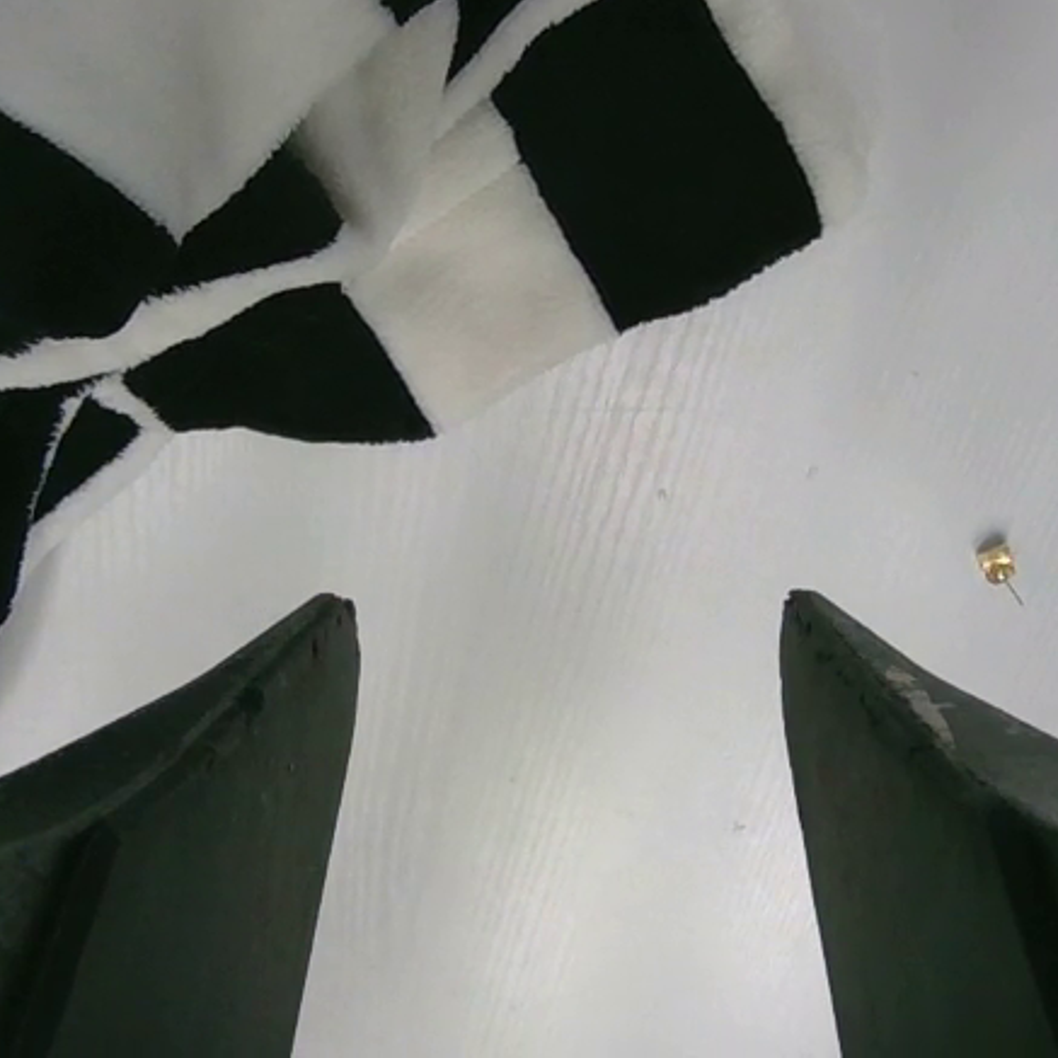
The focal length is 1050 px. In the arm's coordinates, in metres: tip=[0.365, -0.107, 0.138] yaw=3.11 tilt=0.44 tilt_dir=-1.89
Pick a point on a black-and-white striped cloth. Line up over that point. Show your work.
Black-and-white striped cloth: at (37, 180)
Where the gripper would land: (502, 341)
Error right in the picture ≈ -0.069 m
Error up in the picture ≈ 0.057 m
Picture right, in the arm's axes = (cos(yaw), sin(yaw)) = (cos(3.11), sin(3.11)) = (-1.000, 0.032)
Picture up, in the arm's axes = (-sin(yaw), cos(yaw)) = (-0.032, -1.000)
Move = error right * picture right + error up * picture up = -0.069 * (-1.000, 0.032) + 0.057 * (-0.032, -1.000) = (0.067, -0.059) m
Target = tip + move = (0.365, -0.107) + (0.067, -0.059) = (0.432, -0.166) m
Distance to move = sqrt(0.067^2 + (-0.059)^2) = 0.089 m
Lined up before the move (within 0.02 m)? 0.089 >= 0.02, so no
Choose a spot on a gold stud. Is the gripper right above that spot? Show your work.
Gold stud: at (993, 560)
Where the gripper would land: (502, 341)
Error right in the picture ≈ 0.149 m
Error up in the picture ≈ -0.081 m
Picture right, in the arm's axes = (cos(yaw), sin(yaw)) = (cos(3.11), sin(3.11)) = (-1.000, 0.032)
Picture up, in the arm's axes = (-sin(yaw), cos(yaw)) = (-0.032, -1.000)
Move = error right * picture right + error up * picture up = 0.149 * (-1.000, 0.032) + (-0.081) * (-0.032, -1.000) = (-0.146, 0.086) m
Target = tip + move = (0.365, -0.107) + (-0.146, 0.086) = (0.219, -0.021) m
Distance to move = sqrt((-0.146)^2 + 0.086^2) = 0.169 m
Lined up (within 0.02 m)? 0.169 >= 0.02, so no
